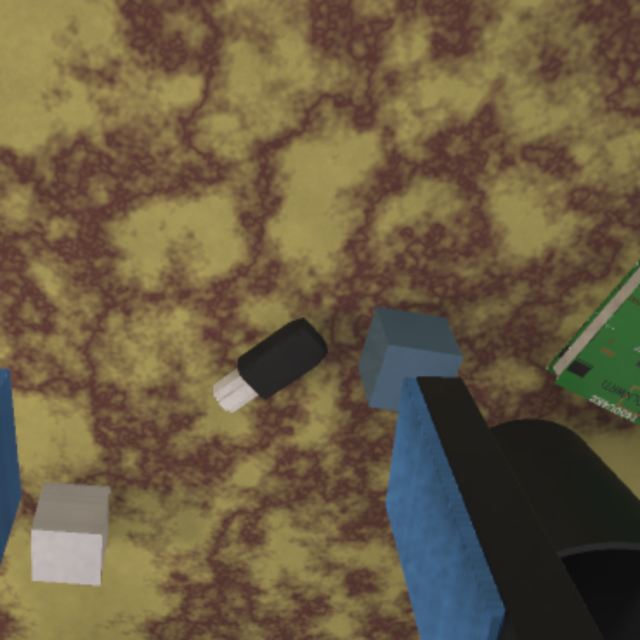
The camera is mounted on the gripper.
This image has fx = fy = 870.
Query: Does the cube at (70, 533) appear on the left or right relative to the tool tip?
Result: left
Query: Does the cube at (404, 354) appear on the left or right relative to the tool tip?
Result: right
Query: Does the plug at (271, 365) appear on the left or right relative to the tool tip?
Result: right
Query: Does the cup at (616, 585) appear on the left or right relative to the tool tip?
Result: right
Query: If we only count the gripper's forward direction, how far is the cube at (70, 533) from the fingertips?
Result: 170 millimeters
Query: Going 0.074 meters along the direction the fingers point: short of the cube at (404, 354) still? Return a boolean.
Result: true
